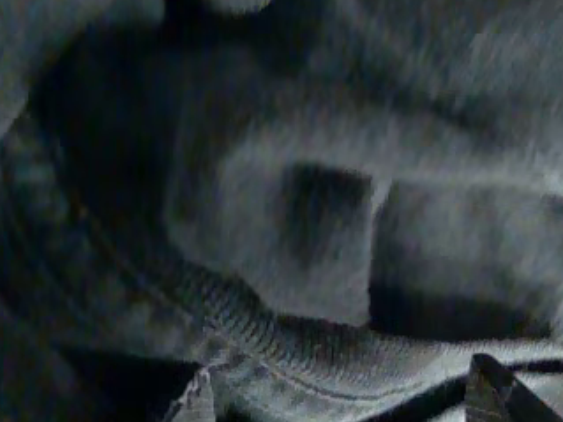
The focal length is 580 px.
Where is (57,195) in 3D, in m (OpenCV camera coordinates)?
(-0.038, -0.003, 0.103)

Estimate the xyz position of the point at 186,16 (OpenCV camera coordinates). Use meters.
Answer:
(-0.016, -0.034, 0.100)

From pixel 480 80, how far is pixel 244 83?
4.0 cm

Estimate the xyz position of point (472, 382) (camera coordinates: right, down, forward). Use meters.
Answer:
(0.030, 0.027, 0.088)

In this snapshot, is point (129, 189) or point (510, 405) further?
point (129, 189)

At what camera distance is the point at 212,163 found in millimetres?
94

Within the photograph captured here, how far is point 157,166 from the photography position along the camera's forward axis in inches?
3.93

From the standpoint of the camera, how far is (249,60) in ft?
0.32

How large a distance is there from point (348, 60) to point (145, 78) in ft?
0.11

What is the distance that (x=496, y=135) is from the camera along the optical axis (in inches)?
3.76

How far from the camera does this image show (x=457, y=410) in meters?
0.13

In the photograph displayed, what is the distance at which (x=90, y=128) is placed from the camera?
0.10 m

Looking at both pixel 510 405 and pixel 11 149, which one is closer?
pixel 510 405

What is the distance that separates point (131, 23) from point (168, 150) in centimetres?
2.3

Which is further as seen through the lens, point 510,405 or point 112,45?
point 112,45

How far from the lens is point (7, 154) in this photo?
0.10 m

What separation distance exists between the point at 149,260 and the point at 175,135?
0.072 feet

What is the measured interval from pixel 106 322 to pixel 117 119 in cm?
3.5

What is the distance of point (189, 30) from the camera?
0.10m

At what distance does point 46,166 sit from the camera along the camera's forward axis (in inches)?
4.05

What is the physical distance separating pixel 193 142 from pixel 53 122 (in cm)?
2.7
